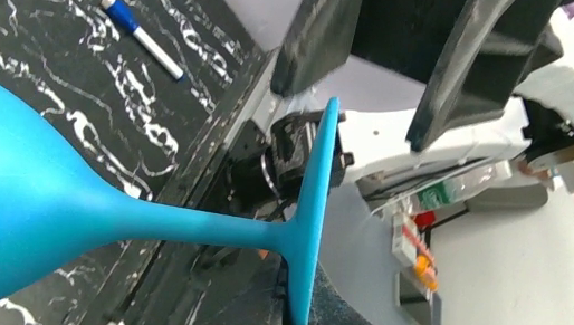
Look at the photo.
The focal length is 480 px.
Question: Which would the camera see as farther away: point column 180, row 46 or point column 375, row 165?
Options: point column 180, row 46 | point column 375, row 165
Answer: point column 180, row 46

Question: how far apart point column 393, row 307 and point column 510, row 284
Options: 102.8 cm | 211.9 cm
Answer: 211.9 cm

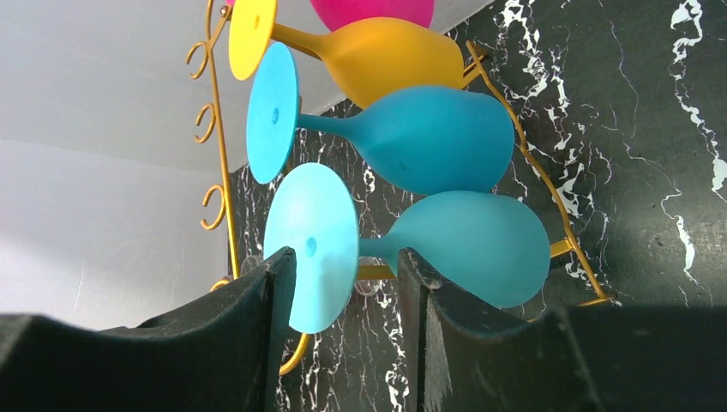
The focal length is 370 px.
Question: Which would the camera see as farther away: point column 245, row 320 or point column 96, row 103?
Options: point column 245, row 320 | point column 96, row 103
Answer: point column 96, row 103

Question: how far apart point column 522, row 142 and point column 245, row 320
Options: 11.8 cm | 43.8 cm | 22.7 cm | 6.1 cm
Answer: 43.8 cm

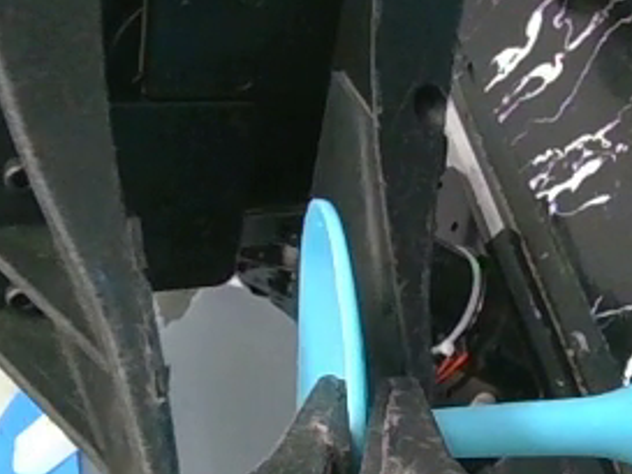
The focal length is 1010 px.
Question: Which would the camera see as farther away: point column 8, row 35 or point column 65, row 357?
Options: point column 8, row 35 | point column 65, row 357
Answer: point column 65, row 357

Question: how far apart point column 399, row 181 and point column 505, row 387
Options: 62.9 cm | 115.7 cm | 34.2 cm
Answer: 34.2 cm

